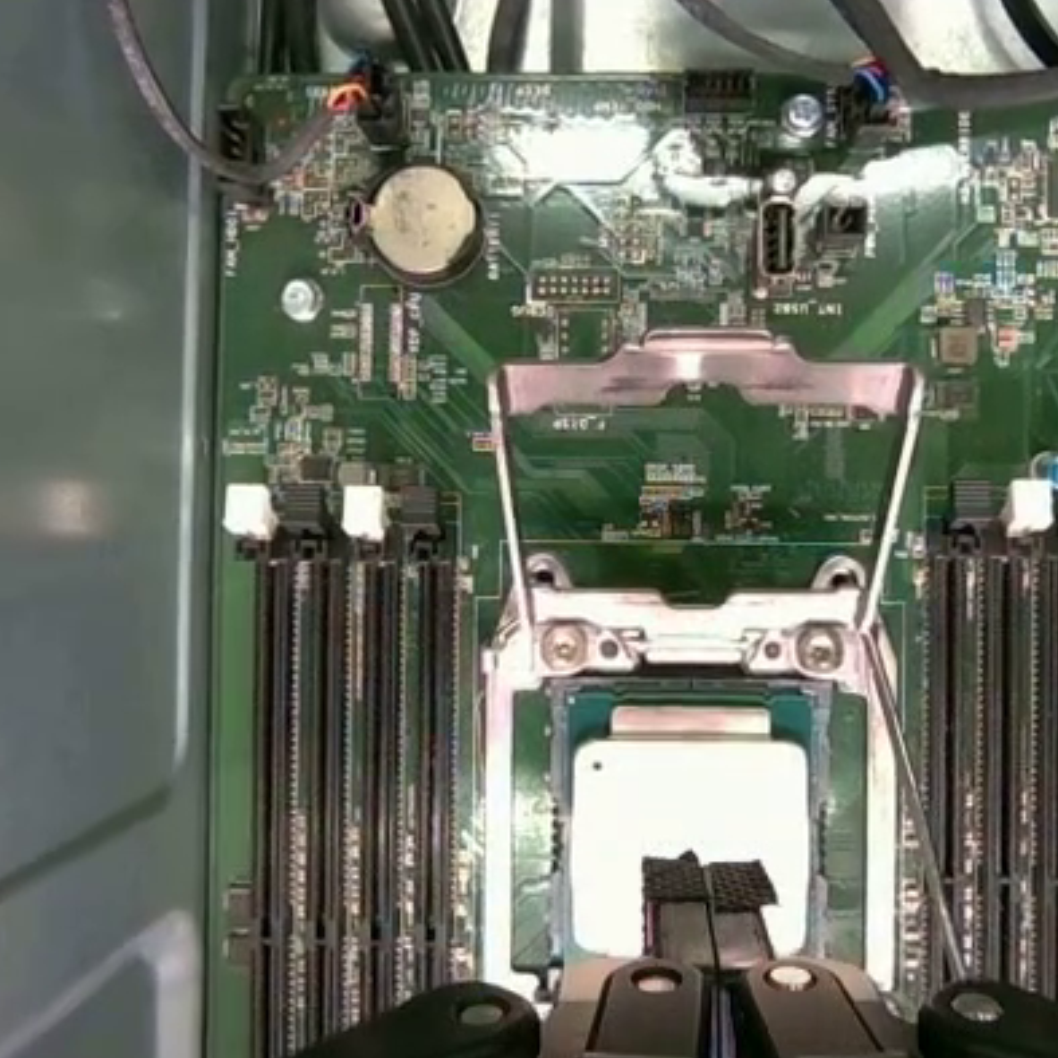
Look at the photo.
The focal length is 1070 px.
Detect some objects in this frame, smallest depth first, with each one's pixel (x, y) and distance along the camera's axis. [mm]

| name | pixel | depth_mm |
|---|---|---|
| black RAM slot | [1019, 847] | 194 |
| metal CPU socket bracket | [549, 635] | 194 |
| black RAM slot | [331, 857] | 195 |
| black RAM slot | [382, 723] | 196 |
| black RAM slot | [436, 581] | 197 |

